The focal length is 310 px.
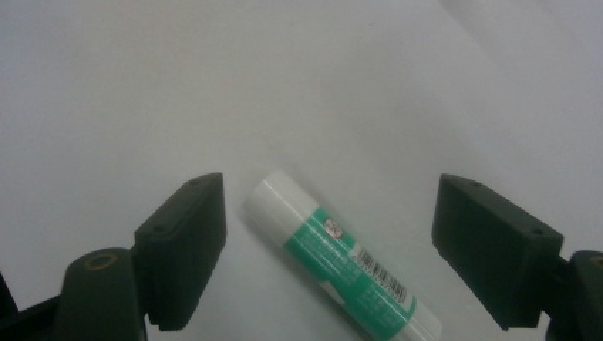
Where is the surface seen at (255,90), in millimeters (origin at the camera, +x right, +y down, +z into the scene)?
(-25, -45, 172)

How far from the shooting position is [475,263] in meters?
0.078

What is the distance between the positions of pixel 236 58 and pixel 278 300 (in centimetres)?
13.1

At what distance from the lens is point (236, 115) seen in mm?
167

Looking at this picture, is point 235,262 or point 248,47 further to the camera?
point 248,47

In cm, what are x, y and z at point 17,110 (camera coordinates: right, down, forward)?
(-14.6, -3.1, 15.8)

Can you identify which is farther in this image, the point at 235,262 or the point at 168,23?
the point at 168,23

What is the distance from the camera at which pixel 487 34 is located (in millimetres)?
196

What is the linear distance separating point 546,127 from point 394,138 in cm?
9.5

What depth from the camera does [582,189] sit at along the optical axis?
0.173 m

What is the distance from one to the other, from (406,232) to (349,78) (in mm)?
91

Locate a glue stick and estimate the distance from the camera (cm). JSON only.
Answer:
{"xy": [342, 259], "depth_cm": 12.5}

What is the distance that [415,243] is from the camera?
156 mm

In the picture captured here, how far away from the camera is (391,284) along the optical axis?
126 mm

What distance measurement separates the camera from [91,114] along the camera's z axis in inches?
6.32

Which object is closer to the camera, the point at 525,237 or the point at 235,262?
the point at 525,237

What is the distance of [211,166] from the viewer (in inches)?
6.23

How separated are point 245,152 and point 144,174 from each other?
2.01 inches
